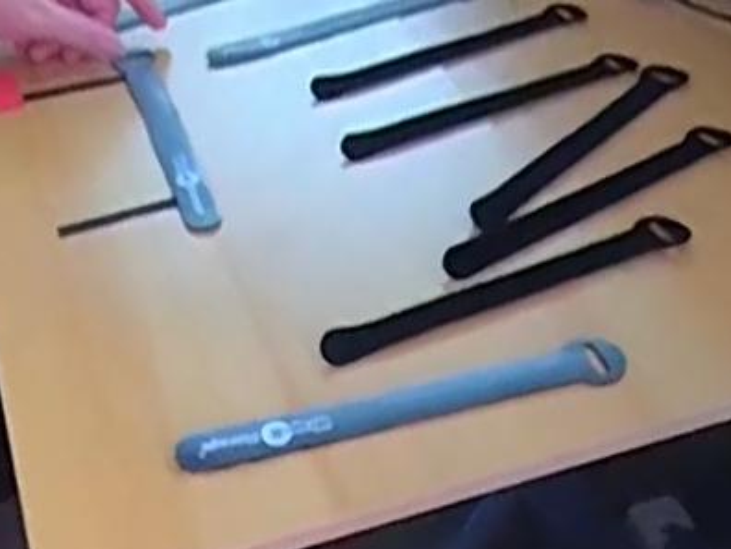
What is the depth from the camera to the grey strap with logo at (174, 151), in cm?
62.4
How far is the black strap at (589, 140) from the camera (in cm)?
60.5
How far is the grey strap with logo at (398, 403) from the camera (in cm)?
45.7
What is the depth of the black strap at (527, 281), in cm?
51.2
